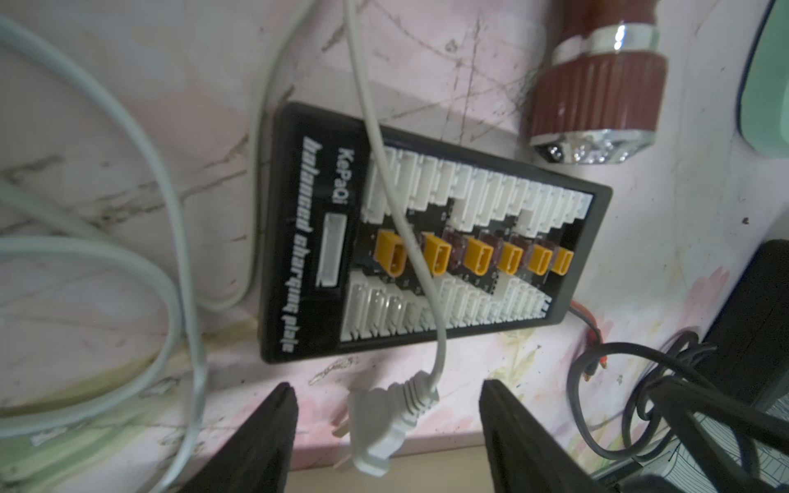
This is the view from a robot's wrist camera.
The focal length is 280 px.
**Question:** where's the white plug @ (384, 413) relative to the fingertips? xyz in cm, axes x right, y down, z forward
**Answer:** (-0.2, 1.3, 1.2)

